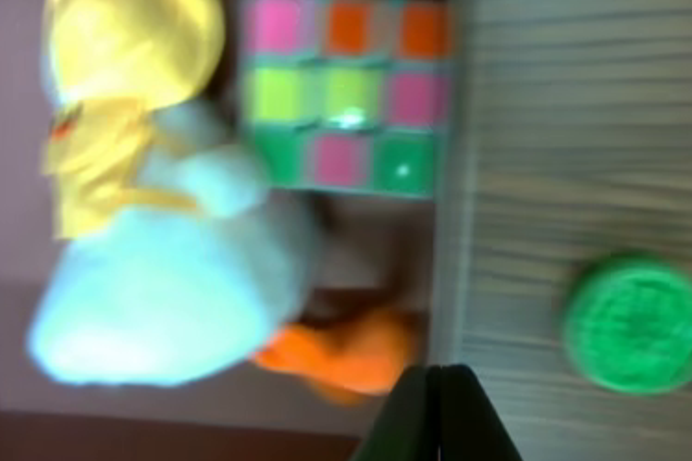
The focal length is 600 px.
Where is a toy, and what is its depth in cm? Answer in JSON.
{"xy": [180, 280], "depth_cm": 16.4}
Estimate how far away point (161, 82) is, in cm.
17.8
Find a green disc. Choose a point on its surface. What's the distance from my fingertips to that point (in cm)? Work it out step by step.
Where the fingertips would meet: pixel (426, 399), depth ≈ 9.5 cm
Green disc: pixel (641, 317), depth ≈ 21.9 cm
Forward = object depth - fingertip depth = 21.9 - 9.5 = 12.4 cm
Right of the fingertips ≈ 7.8 cm
Down from the fingertips ≈ 1.6 cm
Distance = √(forward² + right² + down²) = √(12.4² + 7.8² + 1.6²) = 14.7 cm
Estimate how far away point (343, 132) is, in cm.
17.0
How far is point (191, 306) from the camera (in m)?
0.17
